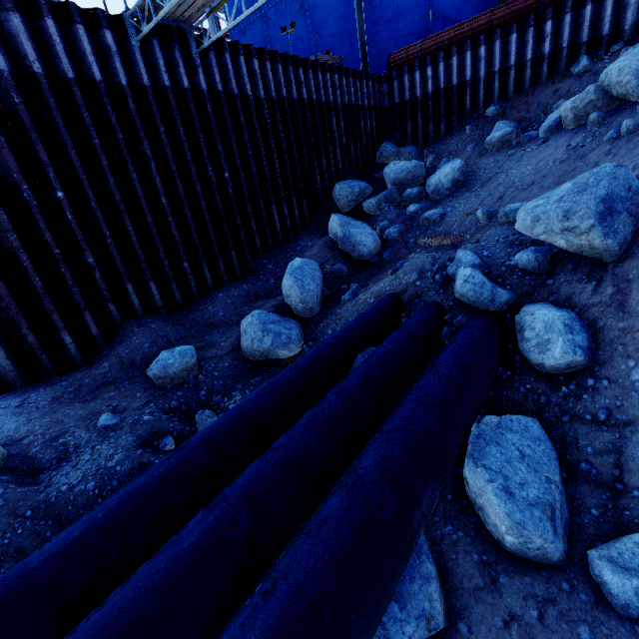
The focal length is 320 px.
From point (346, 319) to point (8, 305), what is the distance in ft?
20.8

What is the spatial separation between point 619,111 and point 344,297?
7361mm

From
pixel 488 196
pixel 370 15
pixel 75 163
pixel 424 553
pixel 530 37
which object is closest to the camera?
pixel 424 553

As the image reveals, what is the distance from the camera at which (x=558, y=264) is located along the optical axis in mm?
4543

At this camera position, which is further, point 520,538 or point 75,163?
point 75,163

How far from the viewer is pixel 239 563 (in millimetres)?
2158

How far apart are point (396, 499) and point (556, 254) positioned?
4380 mm

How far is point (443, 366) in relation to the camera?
3545 millimetres

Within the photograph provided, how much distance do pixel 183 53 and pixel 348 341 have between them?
27.7 ft

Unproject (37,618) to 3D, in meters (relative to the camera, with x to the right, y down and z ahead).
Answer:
(-1.81, 1.92, 2.05)

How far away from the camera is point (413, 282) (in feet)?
19.0

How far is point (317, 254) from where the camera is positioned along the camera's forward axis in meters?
9.41

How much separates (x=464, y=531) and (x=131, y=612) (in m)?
2.74

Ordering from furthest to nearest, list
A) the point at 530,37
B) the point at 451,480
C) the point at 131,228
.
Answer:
the point at 530,37 > the point at 131,228 > the point at 451,480

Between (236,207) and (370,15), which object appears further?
(370,15)

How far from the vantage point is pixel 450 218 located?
8.73 metres

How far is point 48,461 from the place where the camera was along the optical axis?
4.59m

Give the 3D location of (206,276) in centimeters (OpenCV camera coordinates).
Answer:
(-315, -121, 887)

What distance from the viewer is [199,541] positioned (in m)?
2.18

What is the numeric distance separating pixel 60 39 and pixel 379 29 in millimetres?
19373

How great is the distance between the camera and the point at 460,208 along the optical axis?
8758mm

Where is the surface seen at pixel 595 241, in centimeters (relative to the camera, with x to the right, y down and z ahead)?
(337, -96, 390)

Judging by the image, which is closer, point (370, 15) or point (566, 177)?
point (566, 177)
